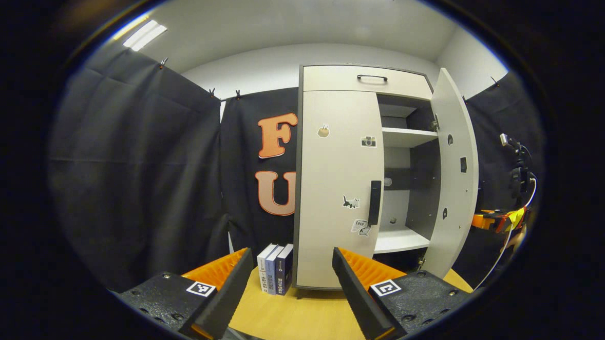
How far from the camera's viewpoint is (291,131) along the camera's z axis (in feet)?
3.326

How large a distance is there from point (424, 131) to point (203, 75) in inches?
104.17

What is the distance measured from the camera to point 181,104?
662 mm

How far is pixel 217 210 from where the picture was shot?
3.186 feet

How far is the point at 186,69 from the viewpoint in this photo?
5.717 feet

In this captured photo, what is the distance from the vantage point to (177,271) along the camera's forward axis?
0.505m

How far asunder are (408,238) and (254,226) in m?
0.959

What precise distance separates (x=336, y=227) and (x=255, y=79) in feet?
6.172

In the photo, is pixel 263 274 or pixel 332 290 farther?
pixel 263 274

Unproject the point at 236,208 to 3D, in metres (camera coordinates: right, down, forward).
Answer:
(-0.459, 0.313, 1.056)

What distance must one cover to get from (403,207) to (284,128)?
0.882m

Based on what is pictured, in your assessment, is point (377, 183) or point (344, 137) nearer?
point (377, 183)

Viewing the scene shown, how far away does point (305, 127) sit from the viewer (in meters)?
0.504

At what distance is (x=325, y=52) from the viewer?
1495 millimetres

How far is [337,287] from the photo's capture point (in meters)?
0.463

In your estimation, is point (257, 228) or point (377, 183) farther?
point (257, 228)

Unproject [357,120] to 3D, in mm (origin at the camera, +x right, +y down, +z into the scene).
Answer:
(175, -178, 480)
